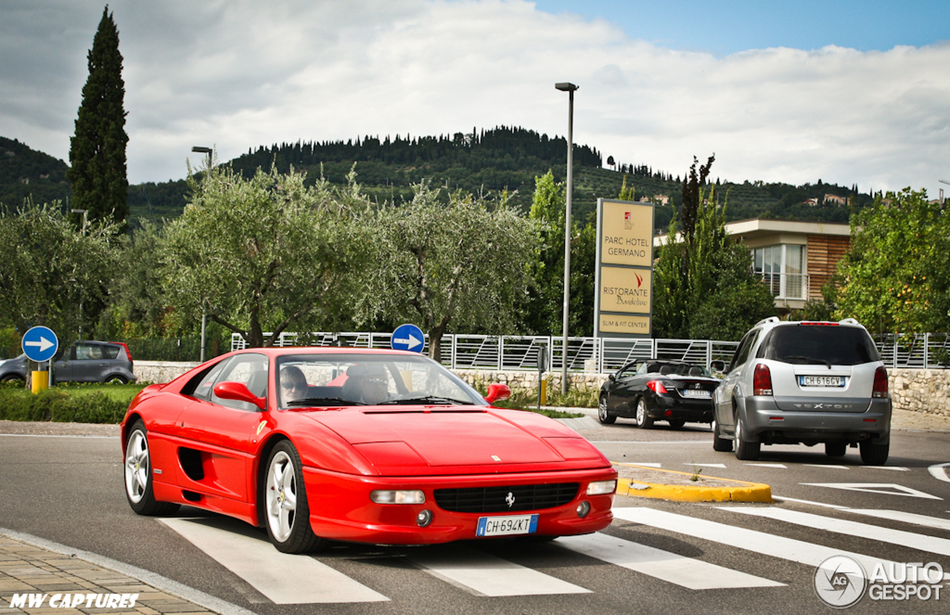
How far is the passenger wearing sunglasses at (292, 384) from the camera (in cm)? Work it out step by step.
Opposite edges: (287, 365), (287, 403)
Actual span ≈ 25.3 cm
Span in pixels = 403 - 365 = 38 px
Focal length ≈ 1010 px
Depth = focal length * actual span / span in pixels = 1010 * 25.3 / 38 = 672.4 cm
